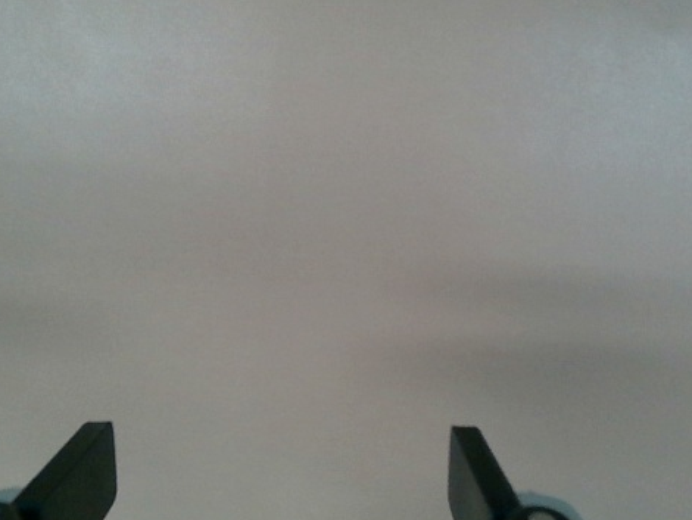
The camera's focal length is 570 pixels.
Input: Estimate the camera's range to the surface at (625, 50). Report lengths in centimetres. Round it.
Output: Estimated at 53 cm.
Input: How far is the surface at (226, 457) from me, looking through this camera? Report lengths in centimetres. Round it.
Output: Roughly 59 cm from the viewpoint.
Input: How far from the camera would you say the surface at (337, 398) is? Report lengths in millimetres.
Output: 582 mm.
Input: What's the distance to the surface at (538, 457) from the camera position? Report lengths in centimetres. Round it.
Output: Around 60 cm.
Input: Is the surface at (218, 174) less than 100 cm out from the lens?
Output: yes
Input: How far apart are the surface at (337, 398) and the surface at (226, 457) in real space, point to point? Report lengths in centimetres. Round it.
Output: Estimated: 13 cm.
